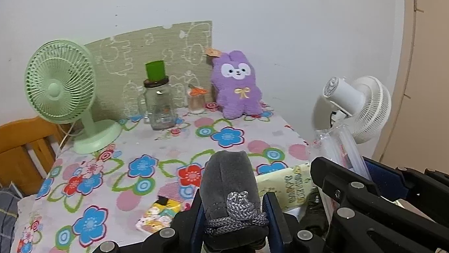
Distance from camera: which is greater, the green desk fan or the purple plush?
the purple plush
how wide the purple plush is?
11.8 centimetres
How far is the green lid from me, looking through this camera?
46.0 centimetres
